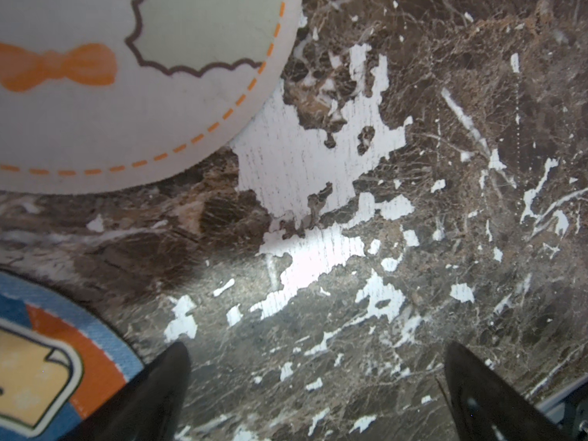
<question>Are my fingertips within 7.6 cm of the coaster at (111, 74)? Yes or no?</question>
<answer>No</answer>
